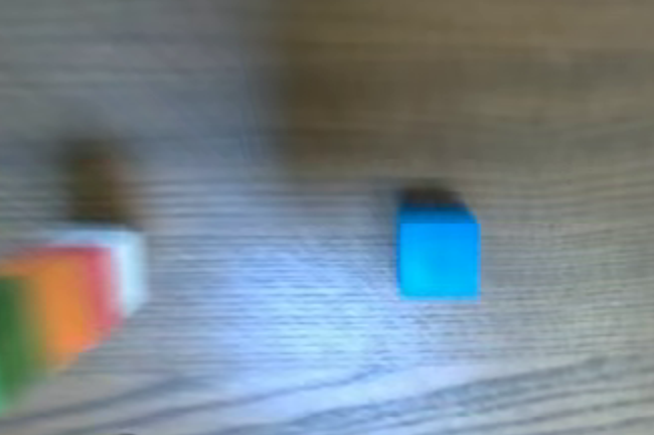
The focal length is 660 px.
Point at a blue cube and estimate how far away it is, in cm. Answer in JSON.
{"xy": [437, 226], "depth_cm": 22.8}
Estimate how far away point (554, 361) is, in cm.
26.4
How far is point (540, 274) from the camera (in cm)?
25.7
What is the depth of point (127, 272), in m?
0.242
